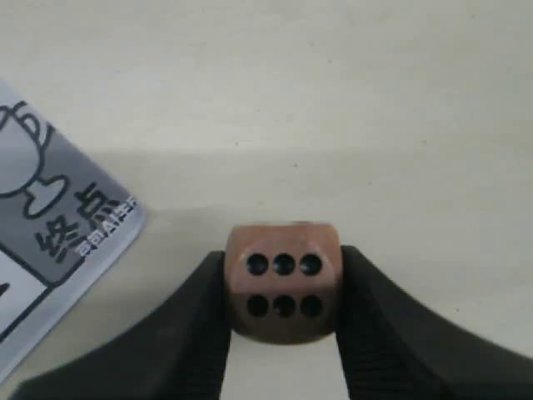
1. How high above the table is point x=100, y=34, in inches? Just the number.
0.0
